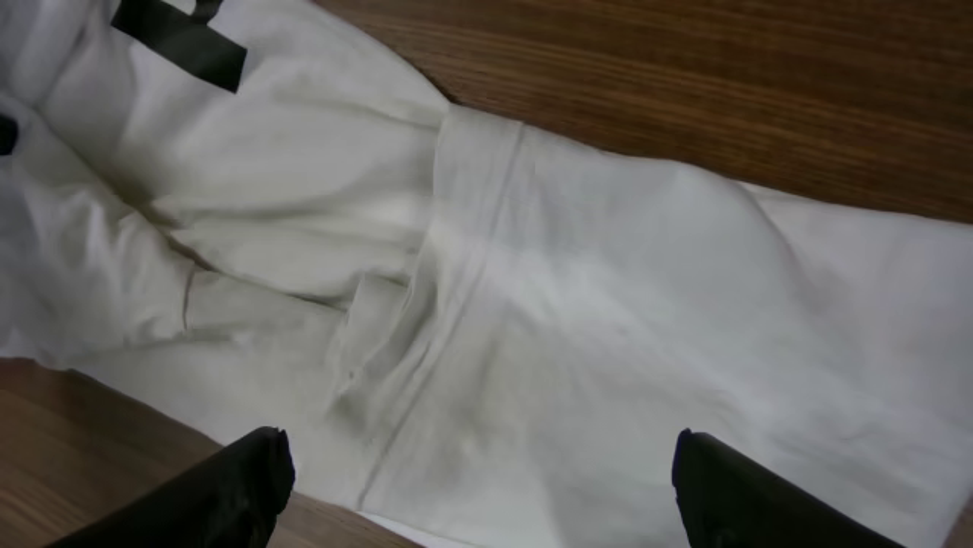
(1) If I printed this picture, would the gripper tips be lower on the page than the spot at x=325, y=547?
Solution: no
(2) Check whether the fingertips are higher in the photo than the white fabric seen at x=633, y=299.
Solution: no
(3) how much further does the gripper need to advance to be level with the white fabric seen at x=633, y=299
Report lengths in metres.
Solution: approximately 0.093 meters
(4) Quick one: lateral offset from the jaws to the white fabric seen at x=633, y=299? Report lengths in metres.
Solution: right: 0.056 meters
